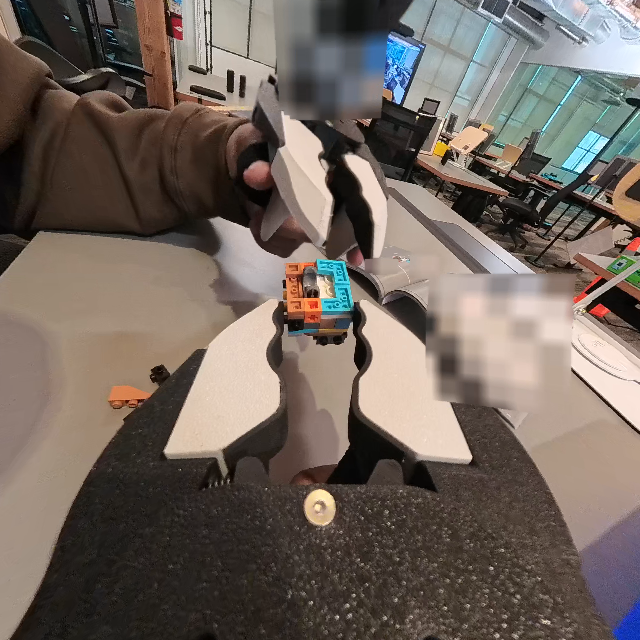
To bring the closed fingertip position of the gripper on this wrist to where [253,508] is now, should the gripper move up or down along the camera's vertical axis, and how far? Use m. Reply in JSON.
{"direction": "down", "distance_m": 0.043}

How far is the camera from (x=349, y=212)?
6.56 inches

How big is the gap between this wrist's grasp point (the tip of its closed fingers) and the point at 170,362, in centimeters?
12.4

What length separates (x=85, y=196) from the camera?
0.782 feet

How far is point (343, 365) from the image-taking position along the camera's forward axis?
235mm

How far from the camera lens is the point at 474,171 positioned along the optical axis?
4.54m

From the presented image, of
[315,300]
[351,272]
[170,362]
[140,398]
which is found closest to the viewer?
[315,300]

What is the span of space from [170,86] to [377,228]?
9.915ft

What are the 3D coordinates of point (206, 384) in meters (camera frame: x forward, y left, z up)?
(0.080, 0.034, -0.019)

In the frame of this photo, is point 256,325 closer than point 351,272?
Yes

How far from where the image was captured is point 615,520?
0.20m

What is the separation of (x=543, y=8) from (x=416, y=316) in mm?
7483

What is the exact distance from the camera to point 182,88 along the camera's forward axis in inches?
57.18

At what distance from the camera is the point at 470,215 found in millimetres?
3913

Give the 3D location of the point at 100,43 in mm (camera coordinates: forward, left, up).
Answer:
(1107, 905, 1139)

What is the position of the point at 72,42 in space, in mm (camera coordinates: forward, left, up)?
(1411, 1301, 1460)

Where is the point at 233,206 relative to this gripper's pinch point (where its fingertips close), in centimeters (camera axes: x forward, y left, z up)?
(12.9, 8.8, 10.8)

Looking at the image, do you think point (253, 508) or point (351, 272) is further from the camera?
point (351, 272)

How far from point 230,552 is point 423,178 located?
5.85m

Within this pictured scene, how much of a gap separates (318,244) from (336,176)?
0.07m

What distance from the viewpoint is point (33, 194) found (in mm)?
227

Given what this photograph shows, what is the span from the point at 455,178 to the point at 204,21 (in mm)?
4640

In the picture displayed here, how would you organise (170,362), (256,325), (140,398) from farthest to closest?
(170,362)
(140,398)
(256,325)

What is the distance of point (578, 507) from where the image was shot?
0.20 m

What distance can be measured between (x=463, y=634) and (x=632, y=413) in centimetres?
41.0

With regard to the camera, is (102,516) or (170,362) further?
(170,362)

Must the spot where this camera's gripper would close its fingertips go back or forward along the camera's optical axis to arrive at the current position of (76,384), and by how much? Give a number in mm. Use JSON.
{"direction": "forward", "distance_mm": 21}
